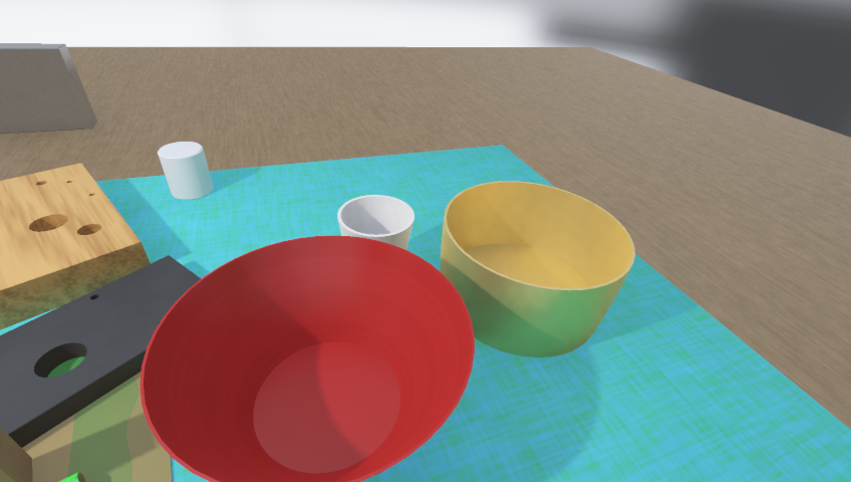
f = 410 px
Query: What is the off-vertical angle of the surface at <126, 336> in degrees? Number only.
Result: 90
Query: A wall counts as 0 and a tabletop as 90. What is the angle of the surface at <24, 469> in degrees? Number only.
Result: 0
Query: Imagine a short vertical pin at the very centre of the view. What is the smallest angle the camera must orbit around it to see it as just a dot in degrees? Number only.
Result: 54
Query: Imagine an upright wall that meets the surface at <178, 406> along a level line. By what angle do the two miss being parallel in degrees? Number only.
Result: 27
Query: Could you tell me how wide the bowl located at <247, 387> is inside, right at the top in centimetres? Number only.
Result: 19.6
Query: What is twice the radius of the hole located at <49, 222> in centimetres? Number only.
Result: 3.1
